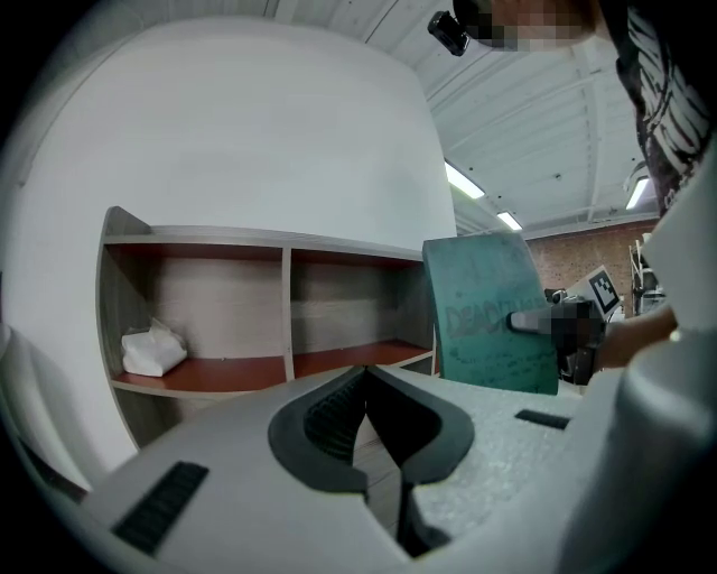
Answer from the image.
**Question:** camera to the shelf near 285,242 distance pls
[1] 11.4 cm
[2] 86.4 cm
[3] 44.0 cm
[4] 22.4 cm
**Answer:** 4

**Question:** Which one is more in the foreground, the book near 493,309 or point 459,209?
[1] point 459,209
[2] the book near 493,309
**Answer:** 2

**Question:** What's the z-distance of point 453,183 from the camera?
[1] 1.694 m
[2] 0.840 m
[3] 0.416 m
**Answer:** 1

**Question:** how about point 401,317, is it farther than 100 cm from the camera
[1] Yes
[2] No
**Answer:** 2

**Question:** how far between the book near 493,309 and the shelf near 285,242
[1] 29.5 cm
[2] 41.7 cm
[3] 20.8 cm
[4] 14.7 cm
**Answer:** 1

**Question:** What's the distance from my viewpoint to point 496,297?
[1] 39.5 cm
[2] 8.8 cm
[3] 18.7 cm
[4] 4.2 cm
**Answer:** 3

